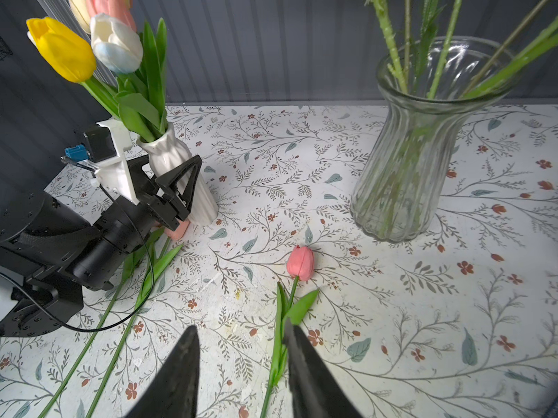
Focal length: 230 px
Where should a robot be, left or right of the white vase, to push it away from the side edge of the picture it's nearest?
Left.
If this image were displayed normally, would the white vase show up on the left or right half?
Left.
